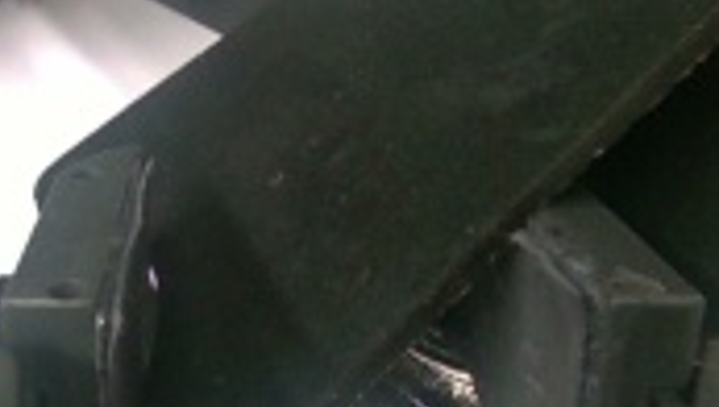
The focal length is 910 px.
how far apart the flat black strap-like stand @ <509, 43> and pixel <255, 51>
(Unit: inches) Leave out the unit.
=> 1.4
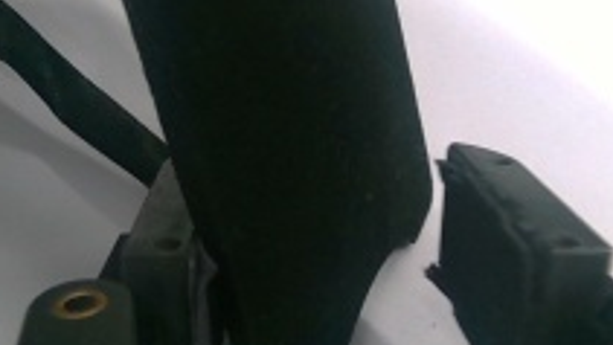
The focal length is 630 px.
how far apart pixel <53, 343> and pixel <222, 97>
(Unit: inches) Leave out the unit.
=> 1.3
